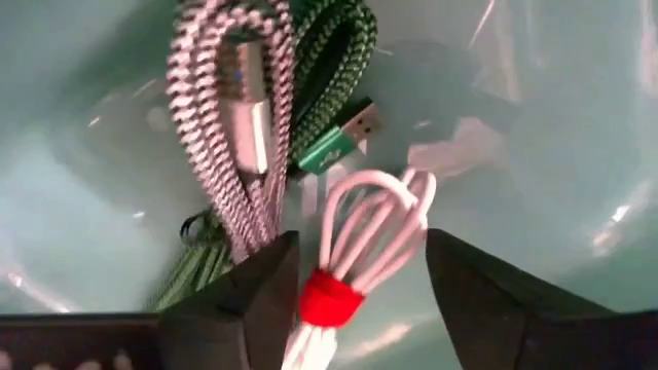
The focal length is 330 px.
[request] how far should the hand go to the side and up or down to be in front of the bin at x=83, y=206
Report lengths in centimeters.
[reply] 10.2 left / 0.6 up
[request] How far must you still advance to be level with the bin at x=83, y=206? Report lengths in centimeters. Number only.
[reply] 1.4
